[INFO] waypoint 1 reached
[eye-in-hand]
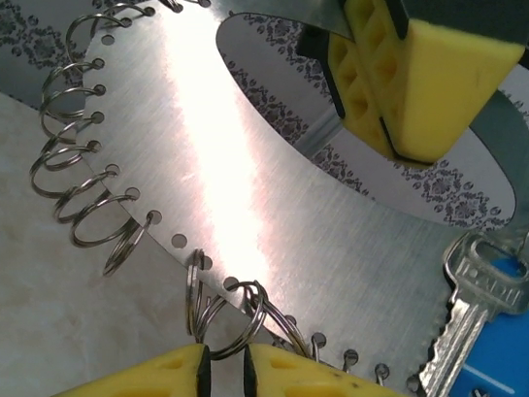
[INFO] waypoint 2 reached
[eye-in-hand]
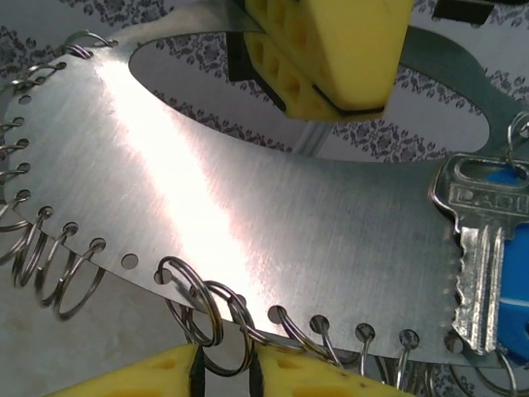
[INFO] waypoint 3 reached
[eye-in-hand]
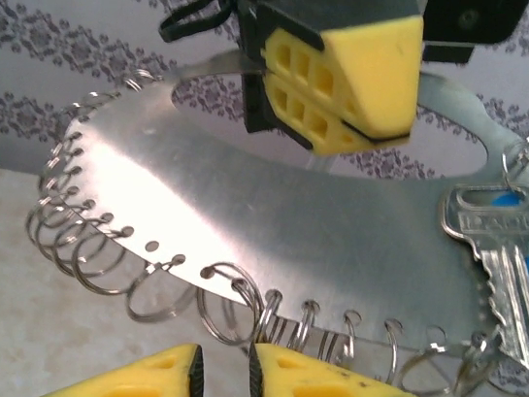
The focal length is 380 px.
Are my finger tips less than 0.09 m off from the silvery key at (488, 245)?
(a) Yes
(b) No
a
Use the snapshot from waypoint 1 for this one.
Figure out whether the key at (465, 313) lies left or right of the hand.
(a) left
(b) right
b
